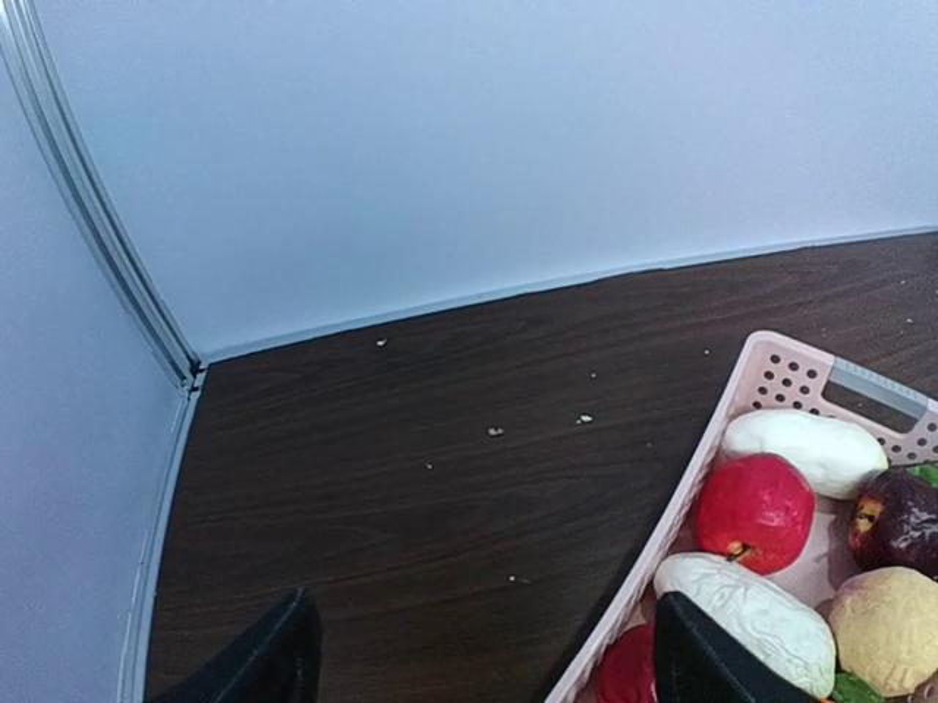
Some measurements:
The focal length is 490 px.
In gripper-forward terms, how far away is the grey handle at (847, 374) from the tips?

18.6 cm or so.

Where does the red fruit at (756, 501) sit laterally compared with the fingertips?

It comes to 15.1 cm to the right.

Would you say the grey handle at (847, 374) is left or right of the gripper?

Looks like right.

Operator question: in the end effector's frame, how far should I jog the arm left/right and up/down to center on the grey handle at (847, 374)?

The gripper should go 24.7 cm to the right and 3.1 cm down.

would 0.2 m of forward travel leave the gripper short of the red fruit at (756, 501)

No.

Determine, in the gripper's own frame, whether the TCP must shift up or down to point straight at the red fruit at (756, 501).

To aim directly at the red fruit at (756, 501), the end effector must shift, in its own frame, down.

